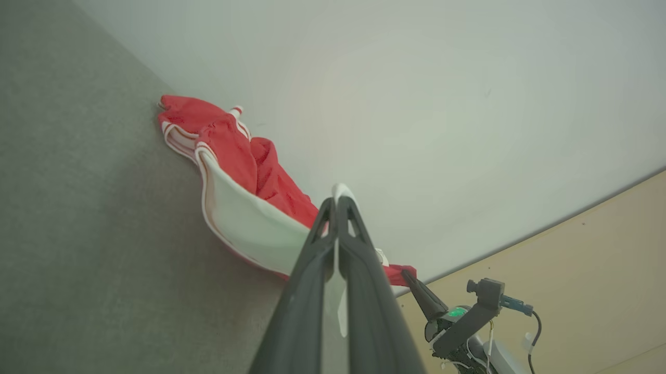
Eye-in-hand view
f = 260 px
distance from camera to pixel 238,338?
Options: 703 millimetres | 404 millimetres | 1220 millimetres | 233 millimetres
Answer: 233 millimetres
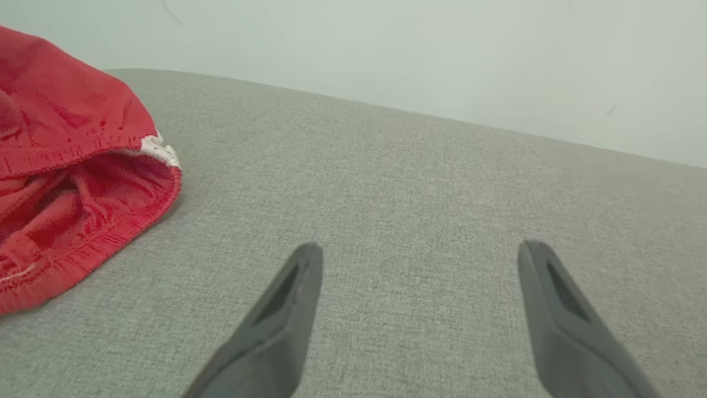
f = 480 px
distance from camera to pixel 334,90?
Options: 121 millimetres | 377 millimetres | 665 millimetres | 214 millimetres
Answer: 665 millimetres
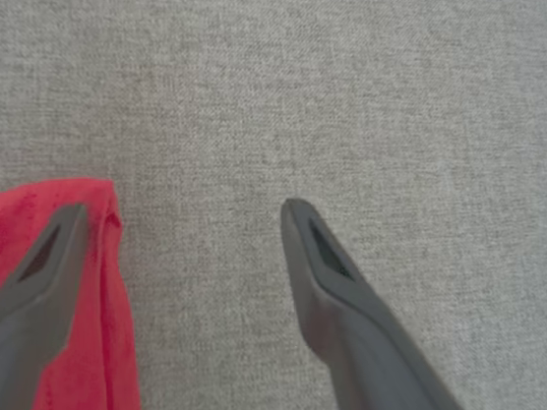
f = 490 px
distance from camera to pixel 371,109?
Options: 153 millimetres | 323 millimetres
Answer: 153 millimetres
